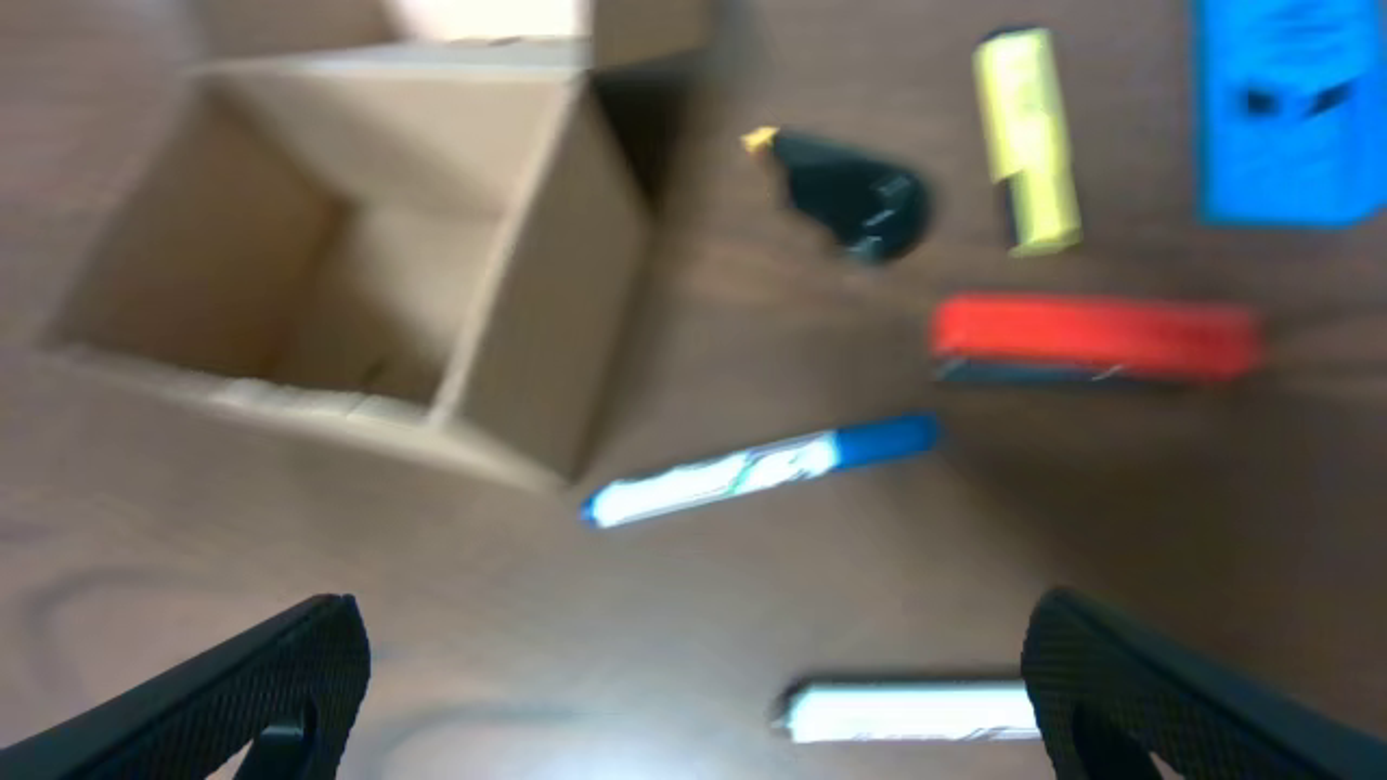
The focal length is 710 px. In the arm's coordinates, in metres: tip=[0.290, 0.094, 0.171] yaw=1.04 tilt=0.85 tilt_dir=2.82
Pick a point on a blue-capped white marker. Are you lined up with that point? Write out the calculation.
Blue-capped white marker: at (802, 458)
Going straight down, the gripper lands at: (800, 666)
Error right in the image ~ 0.006 m
Error up in the image ~ 0.074 m
Image right, in the arm's axes = (cos(yaw), sin(yaw)) = (cos(1.04), sin(1.04)) = (0.506, 0.862)
Image up, in the arm's axes = (-sin(yaw), cos(yaw)) = (-0.862, 0.506)
Move = error right * image right + error up * image up = 0.006 * (0.506, 0.862) + 0.074 * (-0.862, 0.506) = (-0.061, 0.043) m
New position = tip + move = (0.290, 0.094) + (-0.061, 0.043) = (0.229, 0.137) m
Distance to move = sqrt((-0.061)**2 + 0.043**2) = 0.075 m
Lined up (within 0.02 m)? 0.075 >= 0.02, so no
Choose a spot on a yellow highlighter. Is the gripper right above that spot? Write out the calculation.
Yellow highlighter: at (1013, 57)
Going straight down, the gripper lands at: (800, 666)
Error right in the image ~ 0.109 m
Error up in the image ~ 0.251 m
Image right, in the arm's axes = (cos(yaw), sin(yaw)) = (cos(1.04), sin(1.04)) = (0.506, 0.862)
Image up, in the arm's axes = (-sin(yaw), cos(yaw)) = (-0.862, 0.506)
Move = error right * image right + error up * image up = 0.109 * (0.506, 0.862) + 0.251 * (-0.862, 0.506) = (-0.161, 0.221) m
New position = tip + move = (0.290, 0.094) + (-0.161, 0.221) = (0.129, 0.315) m
Distance to move = sqrt((-0.161)**2 + 0.221**2) = 0.273 m
Lined up (within 0.02 m)? 0.273 >= 0.02, so no
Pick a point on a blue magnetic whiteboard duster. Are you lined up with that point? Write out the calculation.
Blue magnetic whiteboard duster: at (1292, 96)
Going straight down, the gripper lands at: (800, 666)
Error right in the image ~ 0.201 m
Error up in the image ~ 0.204 m
Image right, in the arm's axes = (cos(yaw), sin(yaw)) = (cos(1.04), sin(1.04)) = (0.506, 0.862)
Image up, in the arm's axes = (-sin(yaw), cos(yaw)) = (-0.862, 0.506)
Move = error right * image right + error up * image up = 0.201 * (0.506, 0.862) + 0.204 * (-0.862, 0.506) = (-0.074, 0.276) m
New position = tip + move = (0.290, 0.094) + (-0.074, 0.276) = (0.216, 0.370) m
Distance to move = sqrt((-0.074)**2 + 0.276**2) = 0.286 m
Lined up (within 0.02 m)? 0.286 >= 0.02, so no
